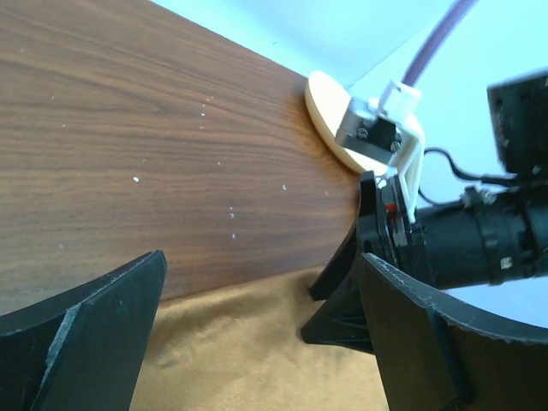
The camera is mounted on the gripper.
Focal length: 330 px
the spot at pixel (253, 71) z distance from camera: 44.0 centimetres
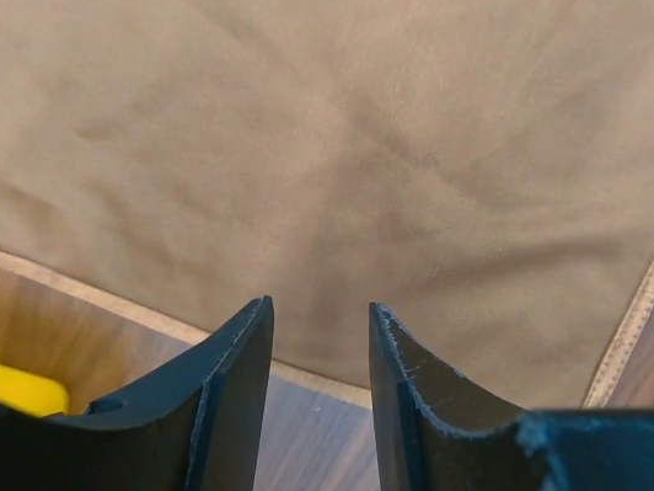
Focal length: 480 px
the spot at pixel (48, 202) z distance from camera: 19.9 centimetres
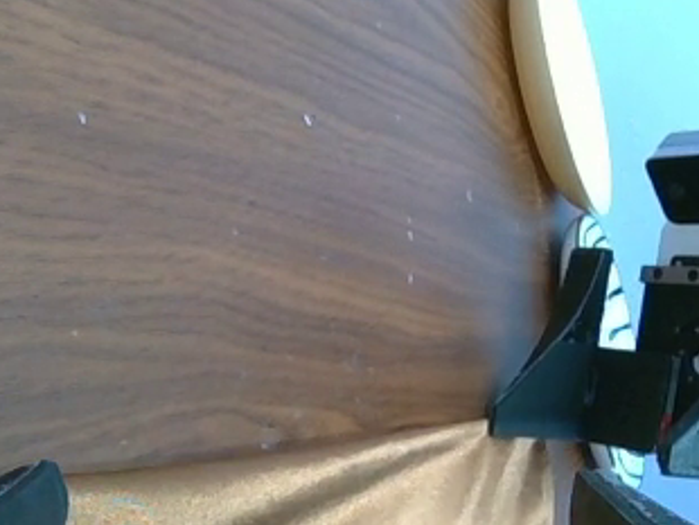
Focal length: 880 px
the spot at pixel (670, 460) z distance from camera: 32.0 centimetres
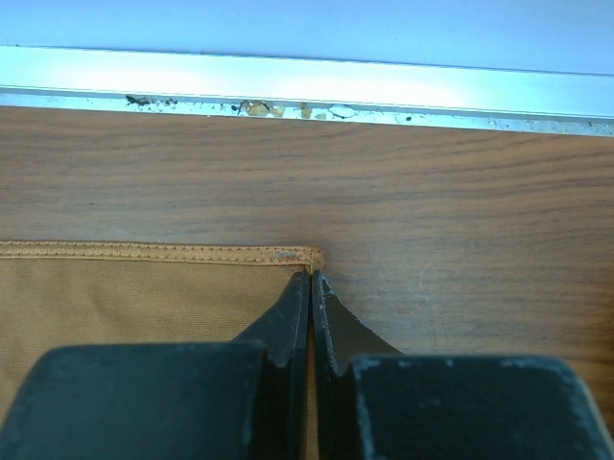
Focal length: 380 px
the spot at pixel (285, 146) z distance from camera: 15.8 centimetres
